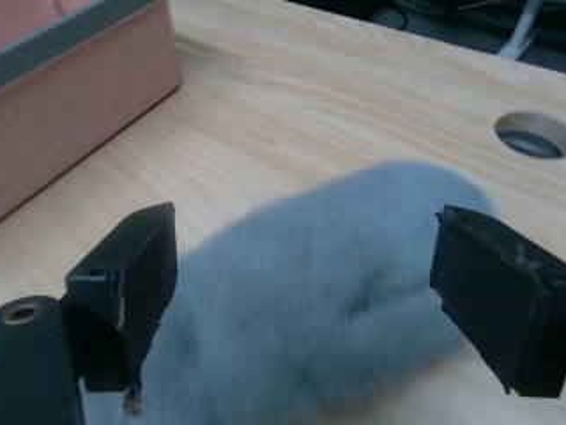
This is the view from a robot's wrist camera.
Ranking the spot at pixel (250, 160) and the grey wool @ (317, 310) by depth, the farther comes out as the spot at pixel (250, 160).
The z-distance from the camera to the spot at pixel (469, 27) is 150.7 centimetres.
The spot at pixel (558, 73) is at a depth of 30.8 centimetres.
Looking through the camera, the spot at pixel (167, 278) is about 9.2 centimetres away.
